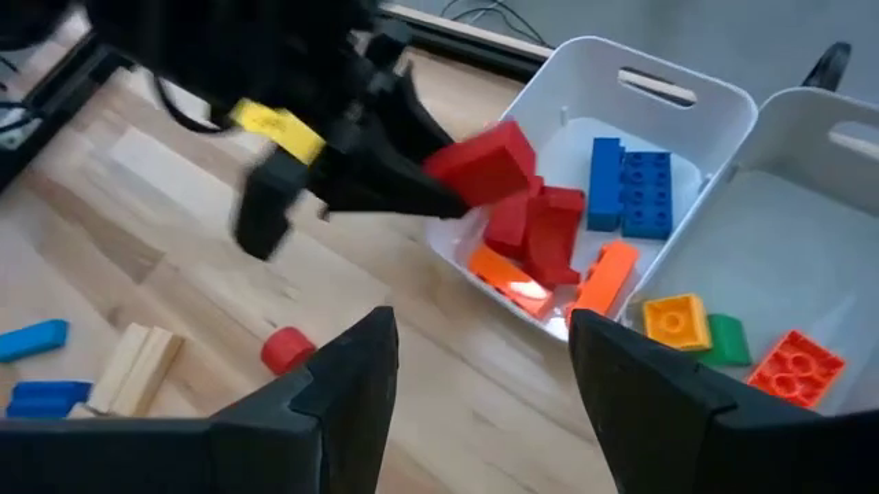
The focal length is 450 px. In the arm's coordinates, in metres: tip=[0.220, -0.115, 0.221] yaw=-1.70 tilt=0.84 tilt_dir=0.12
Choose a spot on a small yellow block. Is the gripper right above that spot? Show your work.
Small yellow block: at (676, 321)
Where the gripper would land: (548, 412)
Offset right in the picture ~ 0.087 m
Offset up in the picture ~ 0.051 m
Picture right, in the arm's axes = (cos(yaw), sin(yaw)) = (cos(-1.70), sin(-1.70)) = (-0.129, -0.992)
Picture up, in the arm's axes = (-sin(yaw), cos(yaw)) = (0.992, -0.129)
Move = offset right * picture right + offset up * picture up = 0.087 * (-0.129, -0.992) + 0.051 * (0.992, -0.129) = (0.039, -0.093) m
New position = tip + move = (0.220, -0.115) + (0.039, -0.093) = (0.259, -0.208) m
Length of the move = sqrt(0.039**2 + (-0.093)**2) = 0.101 m
Lined up (within 0.02 m)? 0.101 >= 0.02, so no
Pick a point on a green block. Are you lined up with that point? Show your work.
Green block: at (728, 354)
Where the gripper would land: (548, 412)
Offset right in the picture ~ 0.115 m
Offset up in the picture ~ 0.030 m
Picture right, in the arm's axes = (cos(yaw), sin(yaw)) = (cos(-1.70), sin(-1.70)) = (-0.129, -0.992)
Picture up, in the arm's axes = (-sin(yaw), cos(yaw)) = (0.992, -0.129)
Move = offset right * picture right + offset up * picture up = 0.115 * (-0.129, -0.992) + 0.030 * (0.992, -0.129) = (0.015, -0.118) m
New position = tip + move = (0.220, -0.115) + (0.015, -0.118) = (0.235, -0.233) m
Length of the move = sqrt(0.015**2 + (-0.118)**2) = 0.119 m
Lined up (within 0.02 m)? 0.119 >= 0.02, so no
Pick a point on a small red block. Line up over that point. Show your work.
Small red block: at (289, 349)
Where the gripper would land: (548, 412)
Offset right in the picture ~ -0.195 m
Offset up in the picture ~ 0.049 m
Picture right, in the arm's axes = (cos(yaw), sin(yaw)) = (cos(-1.70), sin(-1.70)) = (-0.129, -0.992)
Picture up, in the arm's axes = (-sin(yaw), cos(yaw)) = (0.992, -0.129)
Move = offset right * picture right + offset up * picture up = -0.195 * (-0.129, -0.992) + 0.049 * (0.992, -0.129) = (0.074, 0.187) m
New position = tip + move = (0.220, -0.115) + (0.074, 0.187) = (0.294, 0.072) m
Length of the move = sqrt(0.074**2 + 0.187**2) = 0.201 m
Lined up already (within 0.02 m)? 0.201 >= 0.02, so no
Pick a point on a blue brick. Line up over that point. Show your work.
Blue brick: at (606, 169)
Where the gripper would land: (548, 412)
Offset right in the picture ~ 0.060 m
Offset up in the picture ~ 0.162 m
Picture right, in the arm's axes = (cos(yaw), sin(yaw)) = (cos(-1.70), sin(-1.70)) = (-0.129, -0.992)
Picture up, in the arm's axes = (-sin(yaw), cos(yaw)) = (0.992, -0.129)
Move = offset right * picture right + offset up * picture up = 0.060 * (-0.129, -0.992) + 0.162 * (0.992, -0.129) = (0.153, -0.080) m
New position = tip + move = (0.220, -0.115) + (0.153, -0.080) = (0.373, -0.195) m
Length of the move = sqrt(0.153**2 + (-0.080)**2) = 0.173 m
Lined up already (within 0.02 m)? 0.173 >= 0.02, so no
